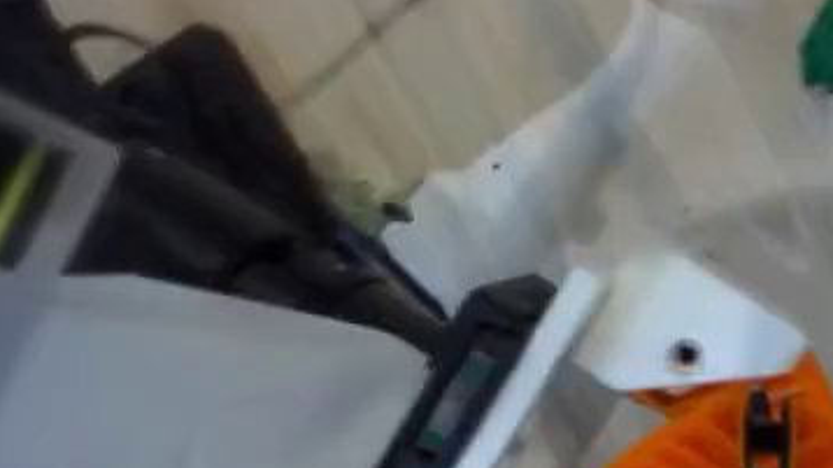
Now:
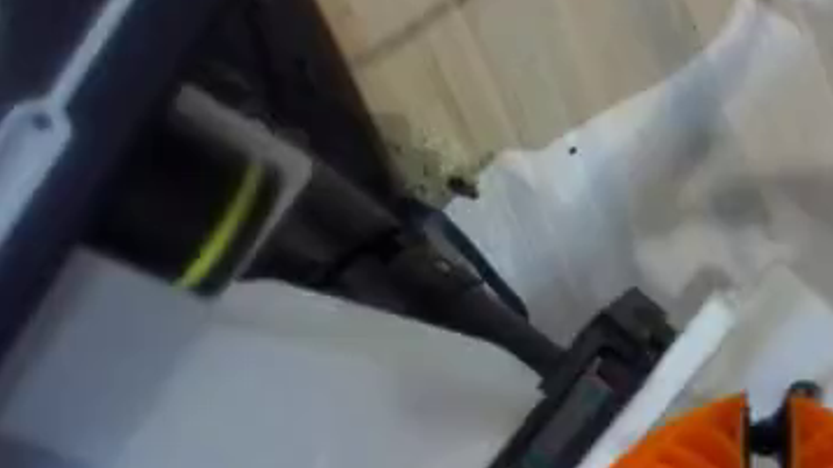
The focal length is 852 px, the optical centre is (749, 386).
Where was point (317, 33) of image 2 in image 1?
[243, 82]
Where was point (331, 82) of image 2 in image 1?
[260, 127]
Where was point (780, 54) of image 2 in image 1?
[679, 53]
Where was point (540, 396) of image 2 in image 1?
[429, 375]
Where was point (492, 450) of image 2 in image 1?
[389, 430]
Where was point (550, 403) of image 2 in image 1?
[439, 381]
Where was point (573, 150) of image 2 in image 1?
[496, 165]
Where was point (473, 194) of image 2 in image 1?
[407, 218]
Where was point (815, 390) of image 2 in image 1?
[696, 349]
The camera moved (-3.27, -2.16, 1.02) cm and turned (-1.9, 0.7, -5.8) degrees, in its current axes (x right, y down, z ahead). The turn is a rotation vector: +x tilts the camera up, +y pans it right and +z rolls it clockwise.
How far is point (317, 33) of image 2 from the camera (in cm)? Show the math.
Match in image 1: (243, 82)
Lens distortion: small
Without the rotation = (243, 82) rotated by (1.9, -0.7, 5.8) degrees = (257, -4)
Shift in x = 257 - 317 = -60 px
Pixels from centre = 257 - 749 = -492 px
Depth = (focal length * move right - pixels from centre * move ahead) / shift = (852 * (-3.27) - (-492) * 1.02) / (-60) = (-2786.04 - (-501.84)) / (-60) = -2284.2 / (-60) = 38.1 cm
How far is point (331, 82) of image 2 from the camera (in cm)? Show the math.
Match in image 1: (260, 127)
Lens distortion: small
Without the rotation = (260, 127) rotated by (1.9, -0.7, 5.8) degrees = (271, 44)
Shift in x = 271 - 331 = -60 px
Pixels from centre = 271 - 749 = -478 px
Depth = (focal length * move right - pixels from centre * move ahead) / shift = (852 * (-3.27) - (-478) * 1.02) / (-60) = (-2786.04 - (-487.56)) / (-60) = -2298.48 / (-60) = 38.3 cm
